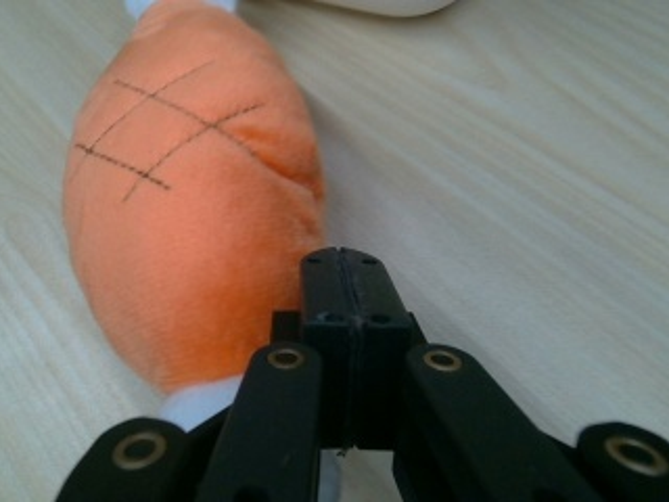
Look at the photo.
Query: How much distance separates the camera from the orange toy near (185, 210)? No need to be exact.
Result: The depth is 11 cm.
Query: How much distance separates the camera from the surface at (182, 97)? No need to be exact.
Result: The depth is 11 cm.
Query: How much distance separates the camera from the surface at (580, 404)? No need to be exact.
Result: The depth is 14 cm.
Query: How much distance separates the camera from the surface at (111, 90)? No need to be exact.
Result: The depth is 12 cm.
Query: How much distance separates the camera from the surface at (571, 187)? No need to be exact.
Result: The depth is 16 cm.
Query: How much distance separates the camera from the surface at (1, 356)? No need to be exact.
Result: The depth is 14 cm.
